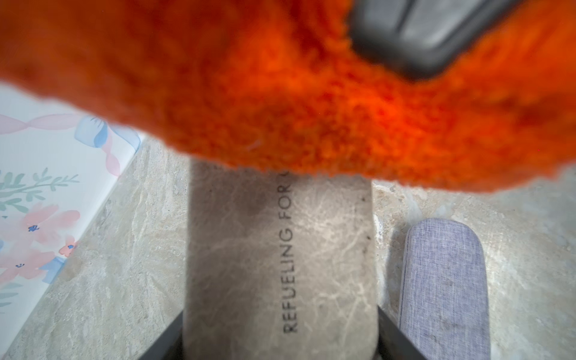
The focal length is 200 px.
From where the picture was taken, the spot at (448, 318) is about 6.6 inches away.
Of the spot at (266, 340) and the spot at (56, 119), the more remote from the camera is the spot at (56, 119).
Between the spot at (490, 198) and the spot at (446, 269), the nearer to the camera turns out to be the spot at (446, 269).
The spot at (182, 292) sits 11.5 inches from the camera.
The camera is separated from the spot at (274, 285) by 2.7 inches.
